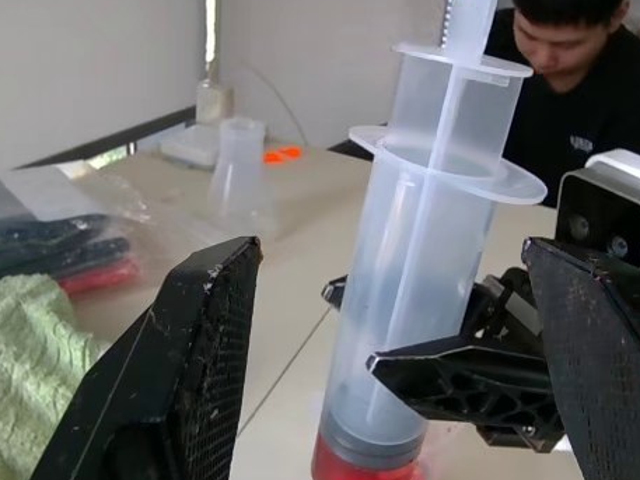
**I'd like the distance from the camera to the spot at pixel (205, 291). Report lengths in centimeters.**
around 7.5 centimeters

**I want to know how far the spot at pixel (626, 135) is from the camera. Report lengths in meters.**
around 0.952 meters

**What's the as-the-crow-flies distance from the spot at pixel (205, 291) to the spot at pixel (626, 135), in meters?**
around 1.061 meters

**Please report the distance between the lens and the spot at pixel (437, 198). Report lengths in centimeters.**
around 15.3 centimeters

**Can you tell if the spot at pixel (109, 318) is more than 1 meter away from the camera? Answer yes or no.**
no

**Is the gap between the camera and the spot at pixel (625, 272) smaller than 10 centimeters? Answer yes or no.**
yes

